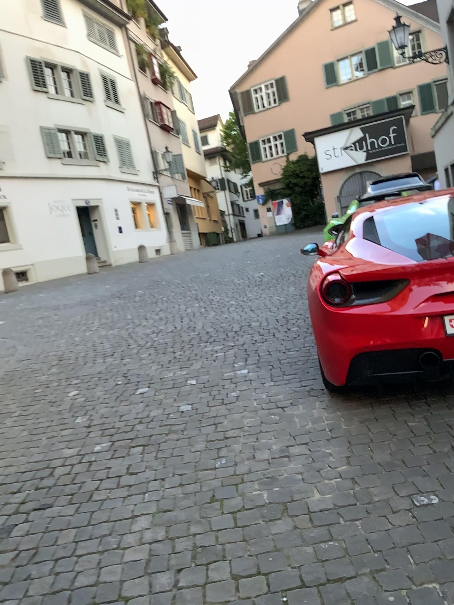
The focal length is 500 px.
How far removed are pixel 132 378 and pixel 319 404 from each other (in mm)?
1970

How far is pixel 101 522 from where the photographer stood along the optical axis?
7.90ft

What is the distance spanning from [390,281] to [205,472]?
148 centimetres

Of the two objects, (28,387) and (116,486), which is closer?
(116,486)

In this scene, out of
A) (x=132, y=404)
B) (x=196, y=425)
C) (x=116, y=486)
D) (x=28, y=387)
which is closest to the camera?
(x=116, y=486)

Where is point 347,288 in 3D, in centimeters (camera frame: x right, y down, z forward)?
(72, -4, 298)

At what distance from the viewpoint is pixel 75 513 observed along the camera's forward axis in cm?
253

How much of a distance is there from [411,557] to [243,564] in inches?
24.7

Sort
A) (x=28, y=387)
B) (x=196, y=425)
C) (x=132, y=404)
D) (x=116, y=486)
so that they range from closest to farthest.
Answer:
1. (x=116, y=486)
2. (x=196, y=425)
3. (x=132, y=404)
4. (x=28, y=387)

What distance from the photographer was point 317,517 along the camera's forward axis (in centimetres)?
216

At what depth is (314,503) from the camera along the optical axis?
7.41 feet

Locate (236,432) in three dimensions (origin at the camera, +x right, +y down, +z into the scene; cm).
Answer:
(7, 85, 314)

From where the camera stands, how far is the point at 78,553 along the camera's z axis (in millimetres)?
2213

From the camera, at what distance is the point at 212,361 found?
187 inches

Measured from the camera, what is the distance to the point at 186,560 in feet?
6.72

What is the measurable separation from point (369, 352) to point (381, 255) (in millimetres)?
742

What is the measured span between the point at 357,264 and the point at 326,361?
2.04 feet

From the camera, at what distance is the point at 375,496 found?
7.32ft

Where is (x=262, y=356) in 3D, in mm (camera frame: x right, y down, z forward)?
(333, 556, 4594)

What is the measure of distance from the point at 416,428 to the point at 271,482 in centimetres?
88

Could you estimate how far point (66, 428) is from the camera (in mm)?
3686
